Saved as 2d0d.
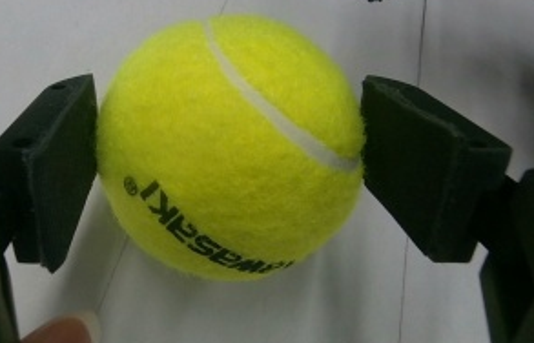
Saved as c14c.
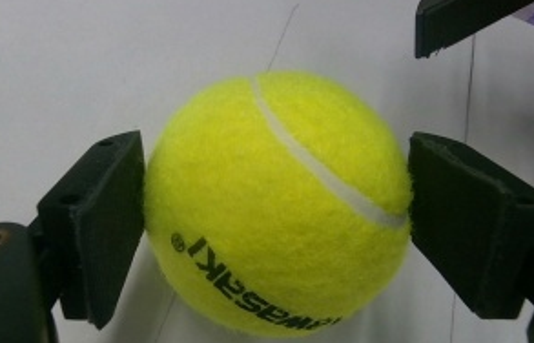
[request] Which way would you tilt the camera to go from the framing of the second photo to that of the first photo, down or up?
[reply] Down.
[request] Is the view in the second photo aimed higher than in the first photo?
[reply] Yes.
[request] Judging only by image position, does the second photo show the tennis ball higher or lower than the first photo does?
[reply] Lower.
